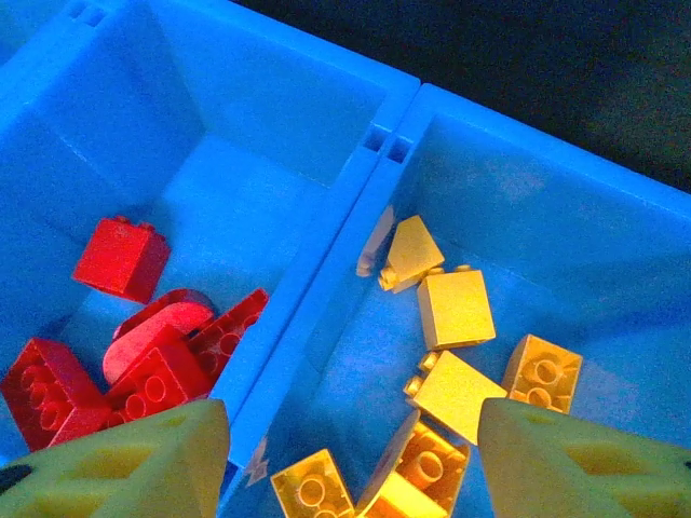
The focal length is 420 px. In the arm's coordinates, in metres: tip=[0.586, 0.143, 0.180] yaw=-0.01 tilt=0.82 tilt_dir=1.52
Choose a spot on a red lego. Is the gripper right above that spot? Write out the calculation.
Red lego: pixel (56, 404)
Where the gripper would land: (341, 420)
Gap right in the picture ≈ -0.139 m
Gap up in the picture ≈ 0.008 m
Picture right, in the arm's axes = (cos(yaw), sin(yaw)) = (cos(-0.01), sin(-0.01)) = (1.000, -0.010)
Picture up, in the arm's axes = (-sin(yaw), cos(yaw)) = (0.010, 1.000)
Move = gap right * picture right + gap up * picture up = -0.139 * (1.000, -0.010) + 0.008 * (0.010, 1.000) = (-0.139, 0.009) m
New position = tip + move = (0.586, 0.143) + (-0.139, 0.009) = (0.447, 0.152) m
Distance to move = sqrt((-0.139)^2 + 0.009^2) = 0.139 m
Lined up (within 0.02 m)? 0.139 >= 0.02, so no
